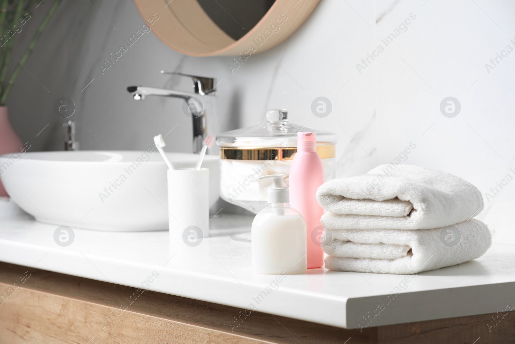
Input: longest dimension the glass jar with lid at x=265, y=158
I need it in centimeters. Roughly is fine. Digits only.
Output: 20
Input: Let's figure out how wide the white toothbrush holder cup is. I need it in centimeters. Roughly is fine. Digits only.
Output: 7
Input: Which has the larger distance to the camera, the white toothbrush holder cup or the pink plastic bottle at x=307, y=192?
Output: white toothbrush holder cup
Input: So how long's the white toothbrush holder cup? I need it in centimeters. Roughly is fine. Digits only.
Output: 14
